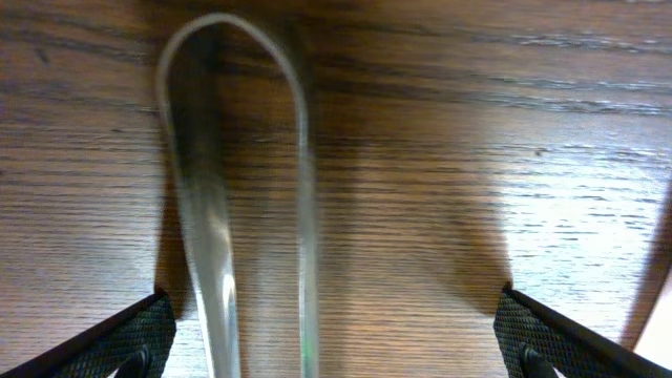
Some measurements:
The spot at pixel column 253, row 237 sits 9 centimetres from the camera.
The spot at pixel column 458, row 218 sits 8 centimetres from the camera.
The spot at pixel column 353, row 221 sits 8 centimetres from the camera.
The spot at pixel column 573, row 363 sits 7 centimetres from the camera.
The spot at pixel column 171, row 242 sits 9 centimetres from the camera.
